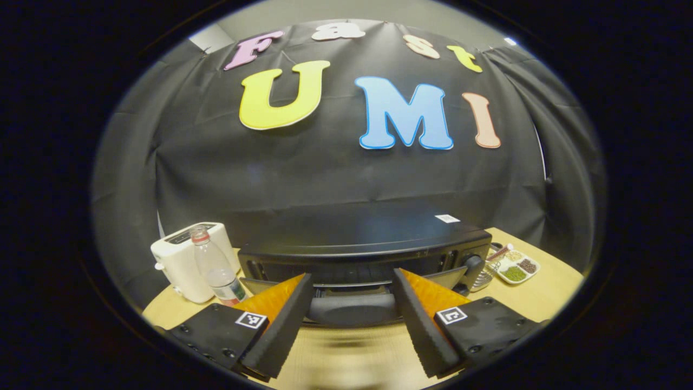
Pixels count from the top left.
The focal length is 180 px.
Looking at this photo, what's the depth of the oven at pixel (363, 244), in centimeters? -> around 20.7 cm
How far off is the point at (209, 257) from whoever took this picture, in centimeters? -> around 18.9 cm
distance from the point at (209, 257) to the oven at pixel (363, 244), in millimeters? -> around 235 mm
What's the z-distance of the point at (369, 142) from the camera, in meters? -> around 0.532 m
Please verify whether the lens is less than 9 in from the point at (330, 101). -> nope
